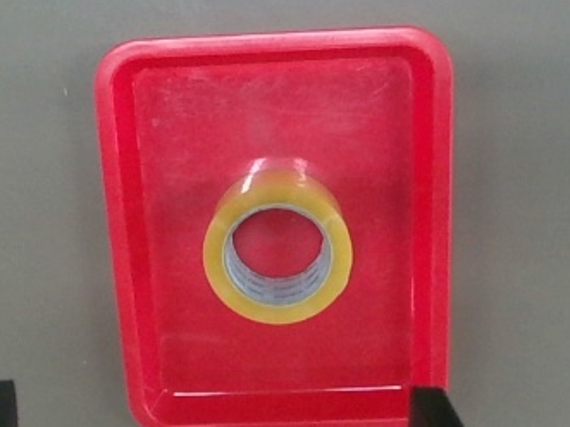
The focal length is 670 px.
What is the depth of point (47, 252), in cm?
55.8
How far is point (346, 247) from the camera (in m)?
0.499
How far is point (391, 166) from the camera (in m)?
0.532
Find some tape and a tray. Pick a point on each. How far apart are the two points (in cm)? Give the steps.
Tape: pixel (217, 262), depth ≈ 50.0 cm
Tray: pixel (173, 140), depth ≈ 53.2 cm
Gap in the image plane ≈ 10.0 cm
Depth gap = 53.2 − 50.0 = 3.2 cm
Straight-line distance = √(gap in the image plane² + depth gap²) = √(10.0² + 3.2²) = 10.5 cm
